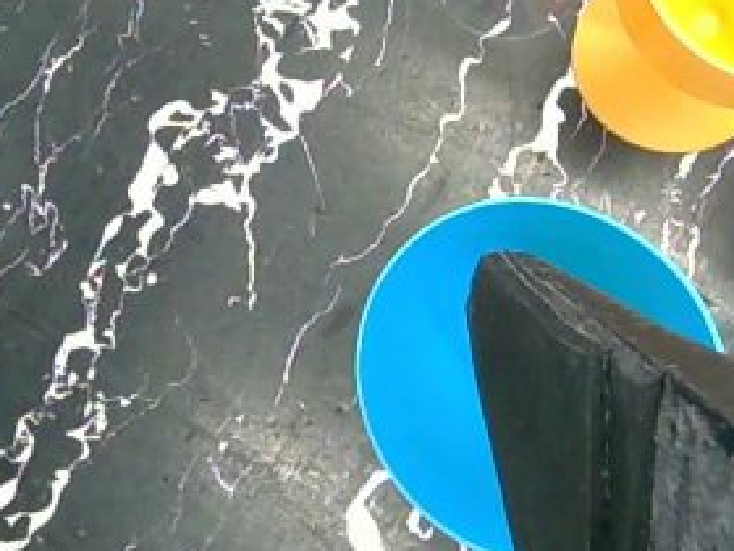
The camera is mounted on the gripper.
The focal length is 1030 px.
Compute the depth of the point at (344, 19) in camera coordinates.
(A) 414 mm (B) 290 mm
(A) 414 mm
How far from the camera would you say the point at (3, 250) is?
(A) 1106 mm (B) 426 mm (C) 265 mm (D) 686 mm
(B) 426 mm
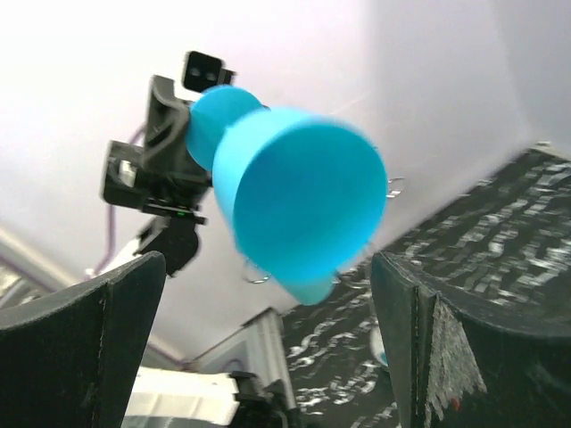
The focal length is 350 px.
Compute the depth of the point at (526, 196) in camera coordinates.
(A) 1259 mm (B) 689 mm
(B) 689 mm
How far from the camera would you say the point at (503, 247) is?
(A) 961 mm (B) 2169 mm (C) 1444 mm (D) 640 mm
(D) 640 mm
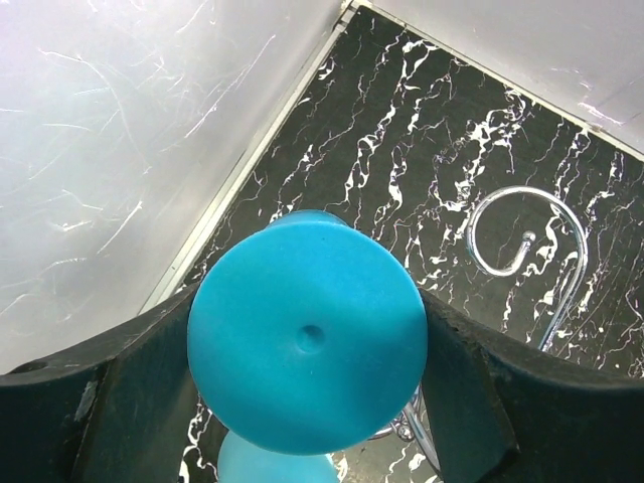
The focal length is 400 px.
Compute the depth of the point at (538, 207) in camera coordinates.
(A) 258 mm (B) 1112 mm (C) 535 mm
(C) 535 mm
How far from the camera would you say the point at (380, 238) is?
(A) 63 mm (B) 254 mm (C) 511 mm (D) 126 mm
(C) 511 mm
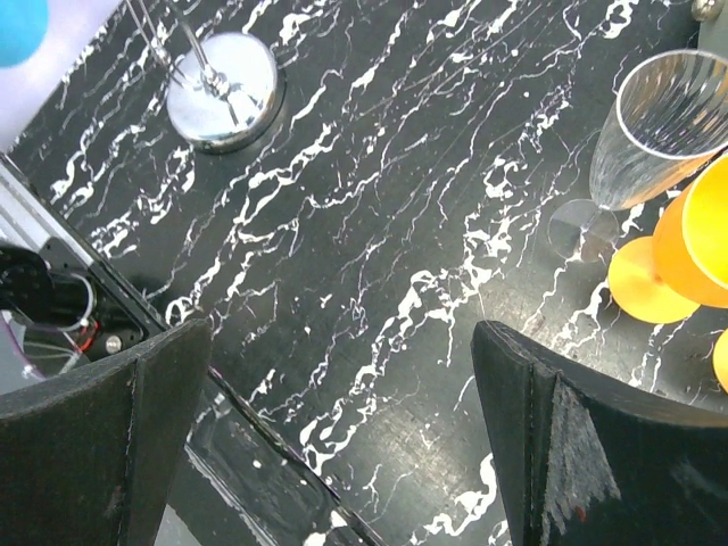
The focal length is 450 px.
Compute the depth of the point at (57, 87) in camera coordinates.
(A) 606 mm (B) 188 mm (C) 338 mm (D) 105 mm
(A) 606 mm
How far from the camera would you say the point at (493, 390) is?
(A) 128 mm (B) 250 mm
(A) 128 mm
